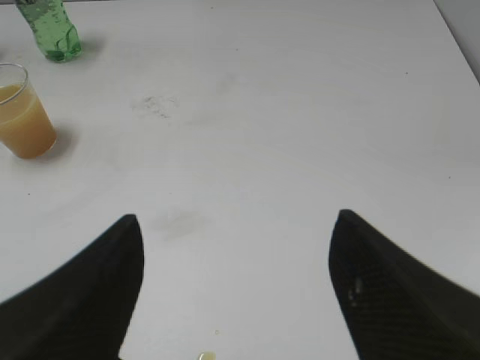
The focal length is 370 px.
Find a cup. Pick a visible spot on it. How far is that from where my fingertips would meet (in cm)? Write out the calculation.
Where the fingertips would meet: pixel (238, 243), depth ~ 12.1 cm
Cup: pixel (22, 112), depth ~ 39.7 cm
Forward = object depth - fingertip depth = 39.7 - 12.1 = 27.6 cm
Right of the fingertips ~ -23.3 cm
Down from the fingertips ~ -8.3 cm
Distance = sqrt(forward**2 + right**2 + down**2) = sqrt(27.6**2 + (-23.3)**2 + (-8.3)**2) = 37.1 cm
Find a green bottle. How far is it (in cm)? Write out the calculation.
Position in the image: (51, 31)
Edges: (34, 35), (67, 16)
Apparent size = sqrt((67 - 34)**2 + (35 - 16)**2) = 38 px
True size ~ 5.3 cm
Depth = focal length * true size / apparent size = 370 * 5.3 / 38 = 51.6 cm
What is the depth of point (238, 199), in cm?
39.0
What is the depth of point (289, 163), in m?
0.418
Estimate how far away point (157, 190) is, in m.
0.402
